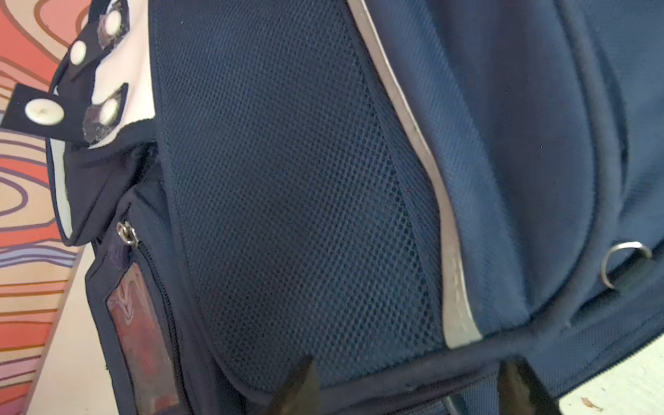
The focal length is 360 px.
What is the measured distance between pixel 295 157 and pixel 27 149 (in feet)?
1.328

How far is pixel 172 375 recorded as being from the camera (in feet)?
0.692

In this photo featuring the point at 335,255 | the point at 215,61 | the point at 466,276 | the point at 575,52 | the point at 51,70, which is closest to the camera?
the point at 575,52

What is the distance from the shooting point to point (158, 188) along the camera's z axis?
0.206 metres

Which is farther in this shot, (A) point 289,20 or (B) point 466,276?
(A) point 289,20

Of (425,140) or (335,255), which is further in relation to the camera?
(335,255)

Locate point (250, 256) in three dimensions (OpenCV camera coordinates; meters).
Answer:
(-0.028, 0.016, 0.138)

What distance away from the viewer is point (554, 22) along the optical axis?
2.66 inches

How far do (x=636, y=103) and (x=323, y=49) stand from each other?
92mm

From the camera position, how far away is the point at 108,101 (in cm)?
22.3

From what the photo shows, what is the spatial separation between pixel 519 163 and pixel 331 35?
7.2 centimetres

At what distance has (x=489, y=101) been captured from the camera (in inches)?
3.26

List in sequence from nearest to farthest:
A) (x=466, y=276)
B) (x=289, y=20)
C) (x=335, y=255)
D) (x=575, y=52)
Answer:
(x=575, y=52)
(x=466, y=276)
(x=335, y=255)
(x=289, y=20)

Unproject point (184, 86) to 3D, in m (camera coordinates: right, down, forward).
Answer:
(-0.065, -0.052, 0.173)

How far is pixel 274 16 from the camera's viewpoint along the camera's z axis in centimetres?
14.0

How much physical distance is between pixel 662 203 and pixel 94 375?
1.625 ft

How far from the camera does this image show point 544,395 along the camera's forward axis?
7.0 cm

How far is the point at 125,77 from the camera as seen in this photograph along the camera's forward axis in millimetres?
220

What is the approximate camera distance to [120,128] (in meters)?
0.208

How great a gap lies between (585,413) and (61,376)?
501 millimetres

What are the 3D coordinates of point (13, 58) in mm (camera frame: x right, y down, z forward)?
(-285, -130, 375)

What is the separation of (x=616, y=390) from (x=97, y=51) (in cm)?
35.8
